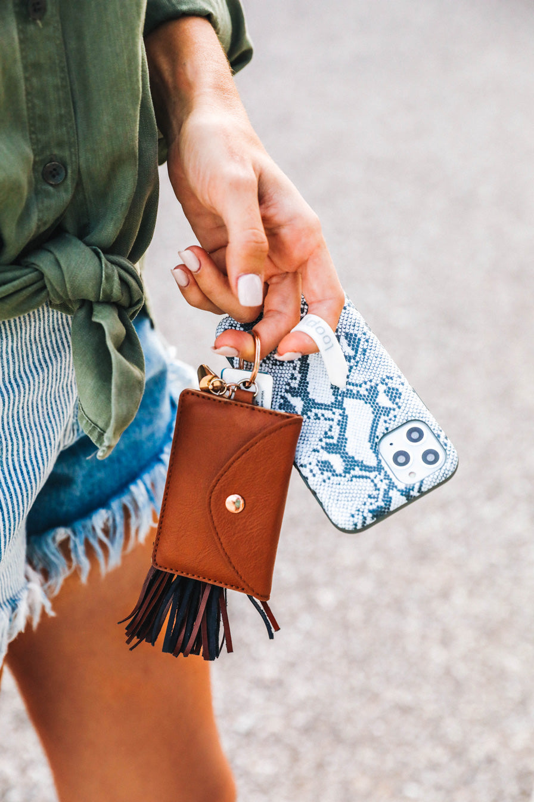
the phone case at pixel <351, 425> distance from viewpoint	59 centimetres
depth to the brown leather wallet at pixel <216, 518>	57 centimetres
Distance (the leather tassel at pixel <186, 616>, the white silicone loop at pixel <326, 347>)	17 centimetres
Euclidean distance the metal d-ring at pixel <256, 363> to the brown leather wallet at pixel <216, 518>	9 centimetres
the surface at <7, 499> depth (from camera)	54 centimetres
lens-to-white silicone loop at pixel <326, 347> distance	57 centimetres
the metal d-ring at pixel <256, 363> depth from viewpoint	58 centimetres
